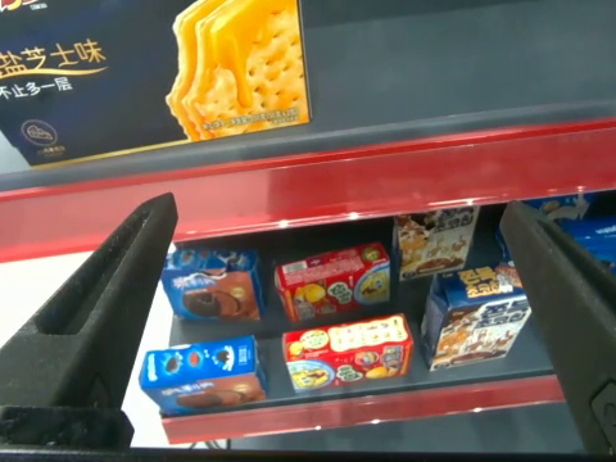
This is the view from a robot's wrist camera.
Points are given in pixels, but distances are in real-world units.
**Question:** What distance is there between the spot at (91,208) and the spot at (461,376)? Tell me briefly.
**Answer:** Roughly 45.3cm in a straight line.

**Question:** From the camera, how far is the spot at (372,291)? Tell me briefly.
**Answer:** Close to 55.6cm.

**Question:** Quick one: depth of the spot at (498,340)? Answer in a sentence.
**Answer:** The spot at (498,340) sits about 48.2cm away.

**Question:** How far is it from the spot at (498,340) over to the spot at (456,334)? Tell me briefly.
**Answer:** Estimated: 6.4cm.

**Question:** Tell me the distance from the viewpoint to the spot at (456,334). Tell me briefly.
**Answer:** 45.8cm.

